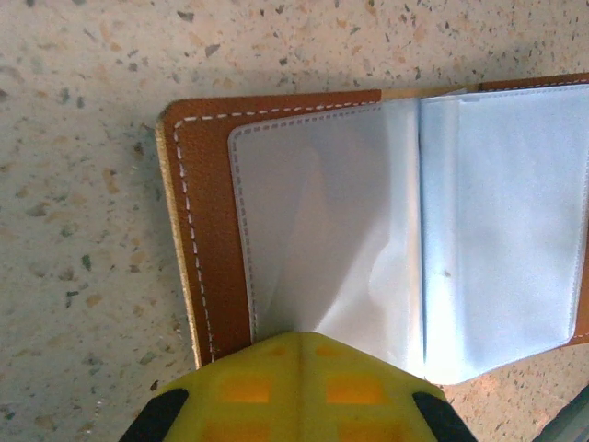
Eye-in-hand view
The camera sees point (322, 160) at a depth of 8.8 centimeters.
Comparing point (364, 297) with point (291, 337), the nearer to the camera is point (291, 337).
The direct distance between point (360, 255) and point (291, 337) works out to 3.1 centimeters.
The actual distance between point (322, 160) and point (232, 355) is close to 5.0 centimeters.
